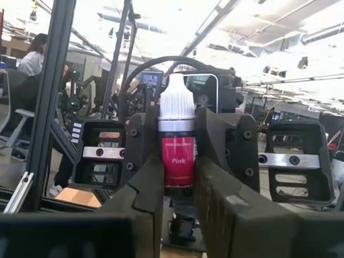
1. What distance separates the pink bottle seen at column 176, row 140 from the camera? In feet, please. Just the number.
0.3
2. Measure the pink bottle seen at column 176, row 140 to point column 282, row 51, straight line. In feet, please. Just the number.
18.3
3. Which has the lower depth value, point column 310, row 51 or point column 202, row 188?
point column 202, row 188
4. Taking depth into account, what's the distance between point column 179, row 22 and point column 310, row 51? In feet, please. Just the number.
8.8
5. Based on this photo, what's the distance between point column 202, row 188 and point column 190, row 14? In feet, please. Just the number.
15.4
